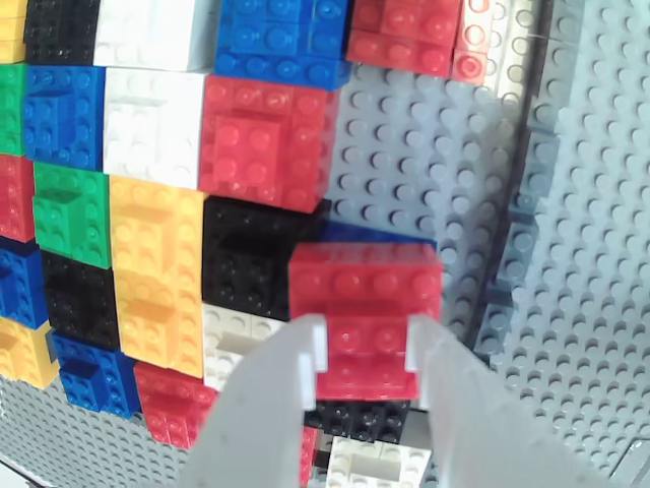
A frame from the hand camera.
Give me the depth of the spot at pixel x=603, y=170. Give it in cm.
Roughly 13.3 cm.
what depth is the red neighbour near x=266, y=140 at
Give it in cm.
Roughly 11.4 cm.
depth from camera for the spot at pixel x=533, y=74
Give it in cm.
Roughly 12.3 cm.
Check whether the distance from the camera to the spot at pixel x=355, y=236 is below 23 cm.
Yes.
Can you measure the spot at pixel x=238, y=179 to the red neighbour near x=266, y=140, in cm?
Roughly 1.4 cm.
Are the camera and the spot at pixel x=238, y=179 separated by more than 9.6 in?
No.
